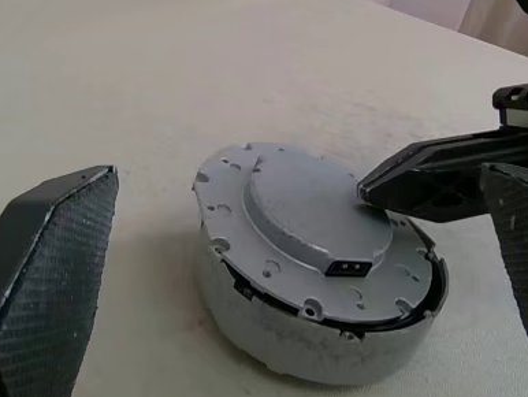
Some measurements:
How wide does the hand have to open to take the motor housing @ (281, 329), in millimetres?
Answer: Close to 91 millimetres.
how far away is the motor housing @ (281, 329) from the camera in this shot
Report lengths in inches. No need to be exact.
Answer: It's 6 inches away.
